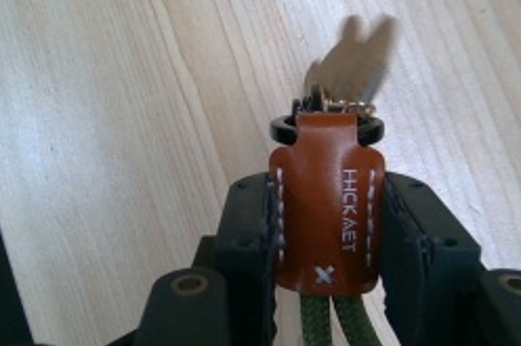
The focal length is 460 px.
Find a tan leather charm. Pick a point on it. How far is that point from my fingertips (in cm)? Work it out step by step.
Where the fingertips would meet: pixel (323, 210), depth: about 11.2 cm
Tan leather charm: pixel (326, 170), depth: about 8.3 cm
Forward = object depth - fingertip depth = 8.3 - 11.2 = -2.9 cm
Right of the fingertips: about -0.2 cm
Down from the fingertips: about -0.9 cm
Straight-line distance = sqrt(forward^2 + right^2 + down^2) = sqrt((-2.9)^2 + (-0.2)^2 + (-0.9)^2) = 3.0 cm
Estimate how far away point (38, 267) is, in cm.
17.3
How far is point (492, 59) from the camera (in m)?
0.17
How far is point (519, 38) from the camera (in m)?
0.17
